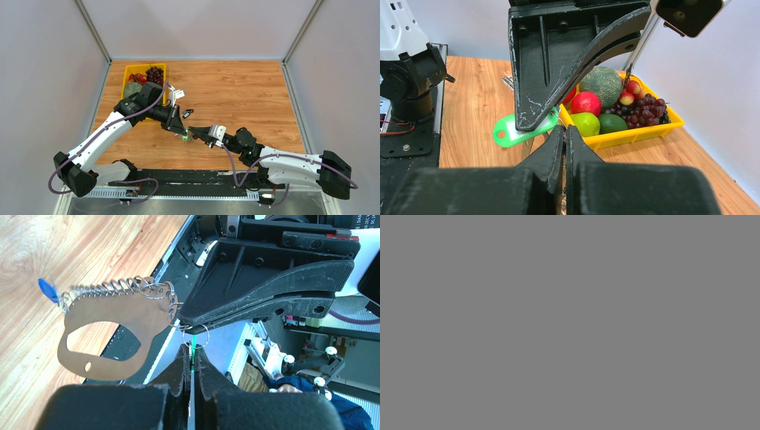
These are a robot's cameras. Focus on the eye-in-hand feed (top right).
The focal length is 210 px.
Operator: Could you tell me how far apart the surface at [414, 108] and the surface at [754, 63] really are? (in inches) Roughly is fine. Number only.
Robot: 32
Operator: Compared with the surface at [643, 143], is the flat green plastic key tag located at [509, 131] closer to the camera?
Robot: Yes
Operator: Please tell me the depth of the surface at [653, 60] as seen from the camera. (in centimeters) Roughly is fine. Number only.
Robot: 84
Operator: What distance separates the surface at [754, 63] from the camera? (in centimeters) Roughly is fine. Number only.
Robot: 56
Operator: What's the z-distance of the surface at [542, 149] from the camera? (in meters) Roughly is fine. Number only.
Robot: 0.10
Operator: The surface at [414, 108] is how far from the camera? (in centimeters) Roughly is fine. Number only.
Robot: 36
